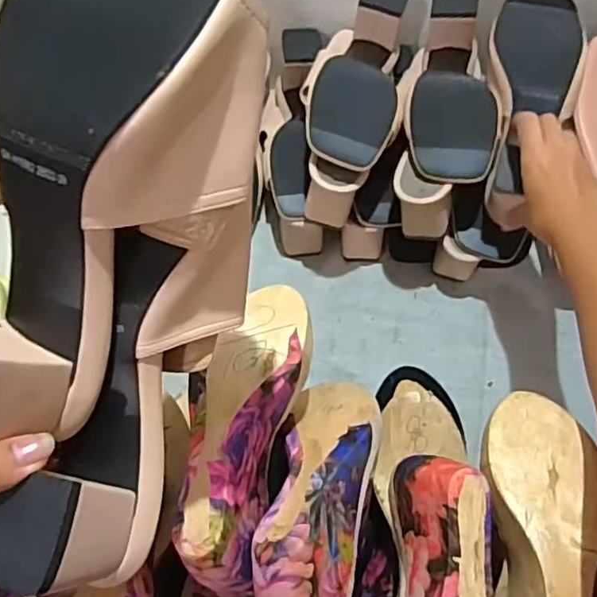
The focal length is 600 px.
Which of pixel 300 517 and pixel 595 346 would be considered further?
pixel 595 346

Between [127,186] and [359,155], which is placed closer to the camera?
[127,186]

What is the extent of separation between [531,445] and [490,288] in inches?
12.65

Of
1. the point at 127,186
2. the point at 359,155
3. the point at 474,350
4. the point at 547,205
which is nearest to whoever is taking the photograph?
the point at 127,186

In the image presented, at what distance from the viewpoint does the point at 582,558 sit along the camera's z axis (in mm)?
370

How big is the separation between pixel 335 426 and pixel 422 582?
5.02 inches

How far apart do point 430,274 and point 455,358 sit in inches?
4.14

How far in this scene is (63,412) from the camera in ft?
0.842

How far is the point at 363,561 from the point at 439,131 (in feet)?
1.364

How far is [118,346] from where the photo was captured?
0.261m

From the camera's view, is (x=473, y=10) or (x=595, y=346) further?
(x=473, y=10)

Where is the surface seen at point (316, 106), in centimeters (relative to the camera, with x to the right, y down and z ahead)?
(1.7, -17.6, 61.1)

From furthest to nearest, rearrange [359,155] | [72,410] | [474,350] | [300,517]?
[474,350] → [359,155] → [300,517] → [72,410]

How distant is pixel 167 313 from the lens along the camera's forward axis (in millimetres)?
257

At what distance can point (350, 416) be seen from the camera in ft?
1.499

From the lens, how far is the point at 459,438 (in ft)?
1.622

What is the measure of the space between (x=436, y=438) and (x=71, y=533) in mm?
341

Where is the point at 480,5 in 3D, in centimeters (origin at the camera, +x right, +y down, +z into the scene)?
(19.3, -30.2, 70.2)

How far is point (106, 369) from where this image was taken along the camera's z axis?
10.30 inches

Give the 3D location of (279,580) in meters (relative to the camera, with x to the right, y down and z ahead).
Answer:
(-0.012, 0.171, 0.343)

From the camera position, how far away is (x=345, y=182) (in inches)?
24.48

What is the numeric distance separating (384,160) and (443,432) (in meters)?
0.302

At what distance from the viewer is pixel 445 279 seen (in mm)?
715
